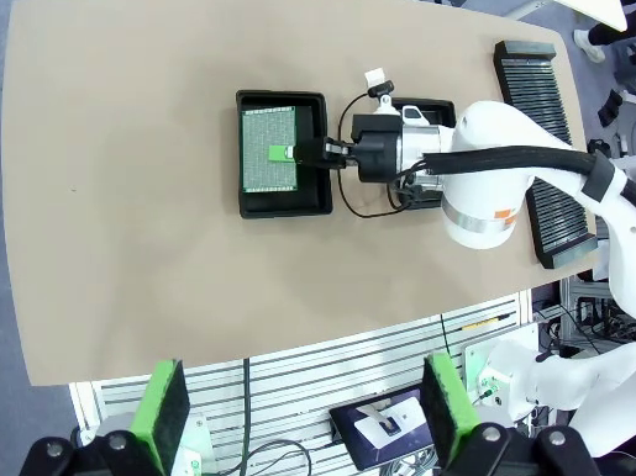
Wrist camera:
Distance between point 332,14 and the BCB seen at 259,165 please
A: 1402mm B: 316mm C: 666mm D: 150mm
B
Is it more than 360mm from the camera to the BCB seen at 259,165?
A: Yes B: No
A
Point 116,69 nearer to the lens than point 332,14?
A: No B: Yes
B
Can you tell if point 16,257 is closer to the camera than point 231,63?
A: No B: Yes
B
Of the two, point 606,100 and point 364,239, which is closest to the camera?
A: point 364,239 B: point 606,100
A
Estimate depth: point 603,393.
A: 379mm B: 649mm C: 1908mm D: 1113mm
B
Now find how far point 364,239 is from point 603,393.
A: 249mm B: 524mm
B
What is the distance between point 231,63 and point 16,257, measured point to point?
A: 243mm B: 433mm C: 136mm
B
